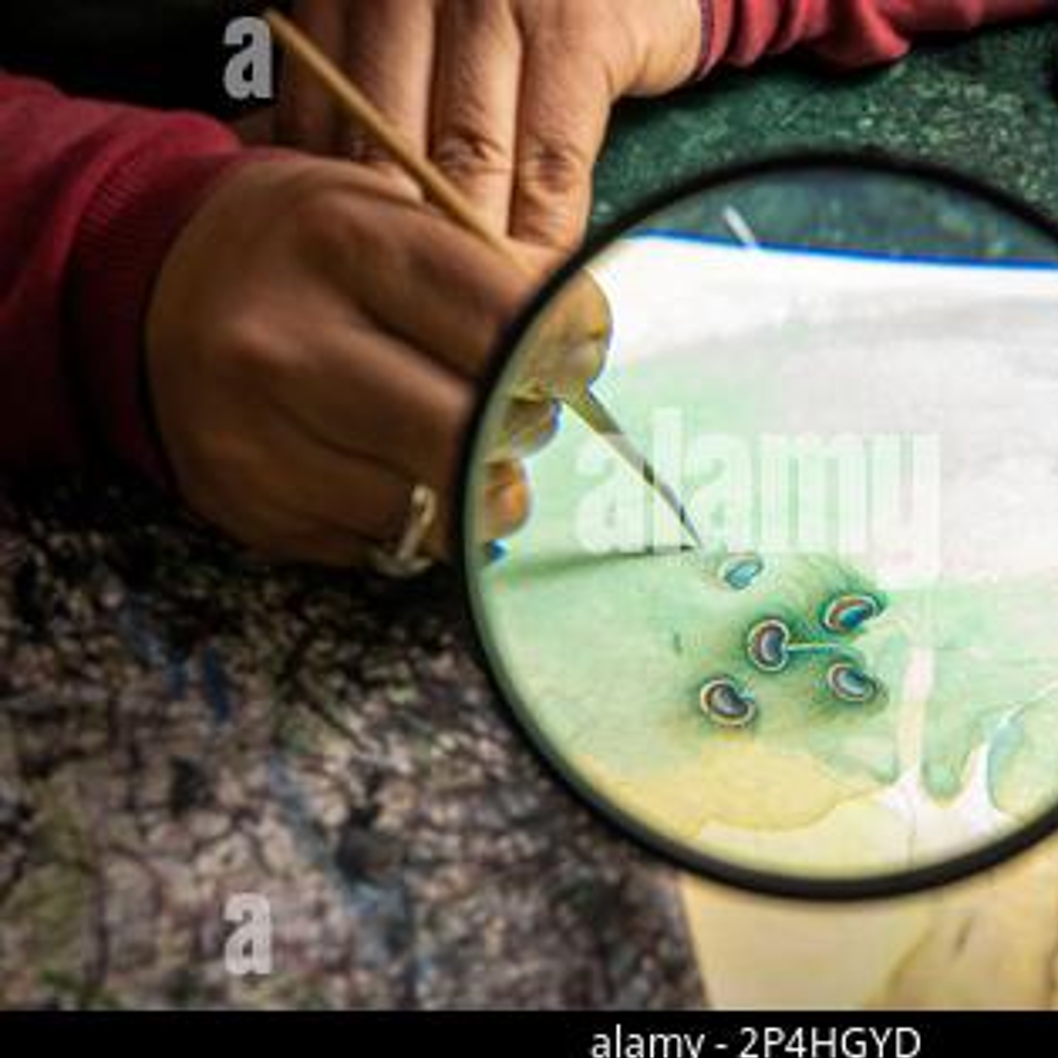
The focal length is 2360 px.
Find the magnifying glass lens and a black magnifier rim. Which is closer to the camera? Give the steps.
Magnifying glass lens: at (844, 530), depth ≈ 34.5 cm
Black magnifier rim: at (961, 860), depth ≈ 26.9 cm
Comparison: 26.9 < 34.5
Closer: black magnifier rim
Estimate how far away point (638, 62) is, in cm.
39.3
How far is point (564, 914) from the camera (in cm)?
31.8
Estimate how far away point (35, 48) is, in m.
0.393
